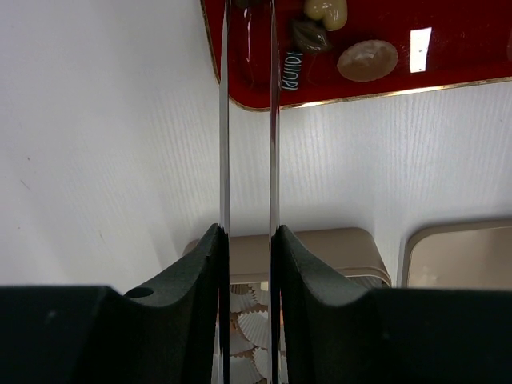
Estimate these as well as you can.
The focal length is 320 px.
<question>How wide does the tan round chocolate at (369, 60) measure (cm)? Answer in JSON.</question>
<answer>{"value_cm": 2.4}</answer>
<question>Can you tell how far the tan round chocolate at (369, 60) is from the camera (cm)? Answer in JSON.</question>
<answer>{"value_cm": 19.9}</answer>
<question>Does the brown chocolate at (308, 35) fit in 1 centimeter of space side to side? Answer in JSON.</question>
<answer>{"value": false}</answer>
<question>How much does the tan round chocolate at (369, 60) measure along its longest side (cm)? Answer in JSON.</question>
<answer>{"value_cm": 3.6}</answer>
<question>What's the camera's distance to the brown chocolate at (308, 35) (cm)? Answer in JSON.</question>
<answer>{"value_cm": 20.0}</answer>
<question>For this image, determine the depth of the red tray. (Unit: cm) Answer in JSON.</question>
<answer>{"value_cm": 20.5}</answer>
